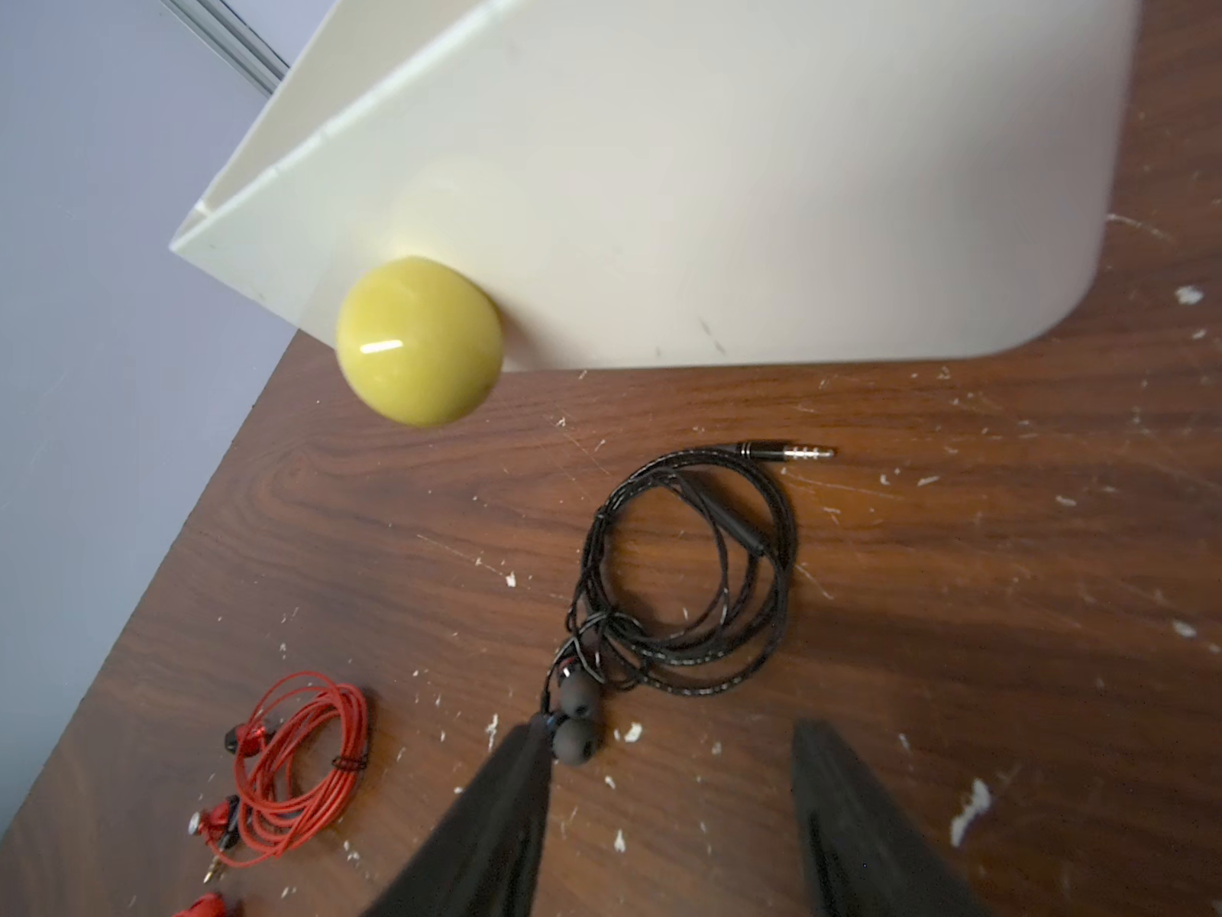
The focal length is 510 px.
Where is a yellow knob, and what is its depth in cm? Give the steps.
Position in the image: (418, 335)
Opposite edges: (374, 409), (462, 276)
Size in the image = sqrt((462 - 374)^2 + (409 - 276)^2) = 159 px
True size ≈ 2.8 cm
Distance = focal length * true size / size in the image = 510 * 2.8 / 159 = 9.0 cm
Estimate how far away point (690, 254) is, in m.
0.071
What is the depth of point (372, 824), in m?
0.187
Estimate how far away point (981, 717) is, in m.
0.109
